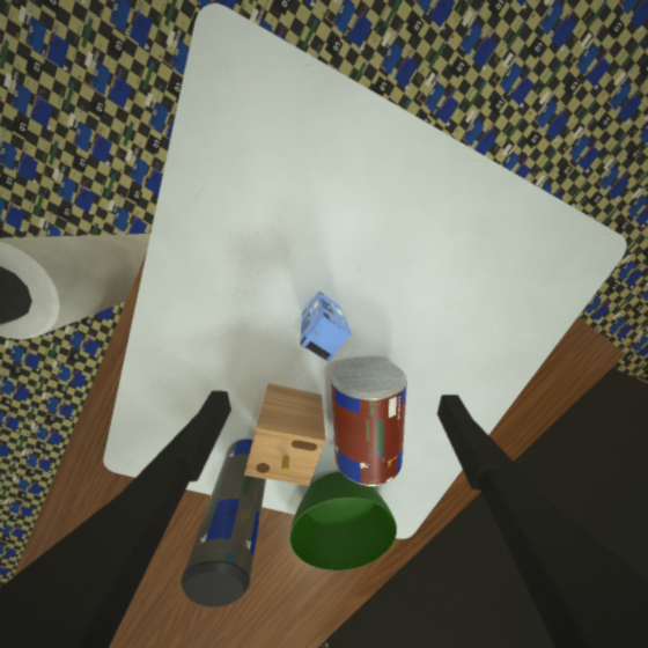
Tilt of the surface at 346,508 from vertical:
90°
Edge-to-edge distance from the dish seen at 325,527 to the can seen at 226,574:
5.1 cm
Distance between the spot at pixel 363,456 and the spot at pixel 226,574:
13.9 cm
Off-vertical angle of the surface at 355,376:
0°
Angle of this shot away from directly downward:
20°
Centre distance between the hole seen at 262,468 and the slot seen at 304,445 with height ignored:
4.7 cm
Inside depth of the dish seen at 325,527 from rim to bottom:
4.5 cm
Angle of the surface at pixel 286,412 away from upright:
0°
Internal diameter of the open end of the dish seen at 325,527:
12.9 cm
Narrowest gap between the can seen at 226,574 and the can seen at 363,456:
8.1 cm
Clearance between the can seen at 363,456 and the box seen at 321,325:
3.7 cm
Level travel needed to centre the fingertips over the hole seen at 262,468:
15.9 cm
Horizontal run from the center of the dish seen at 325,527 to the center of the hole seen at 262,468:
16.2 cm
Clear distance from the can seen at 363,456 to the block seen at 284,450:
0.9 cm
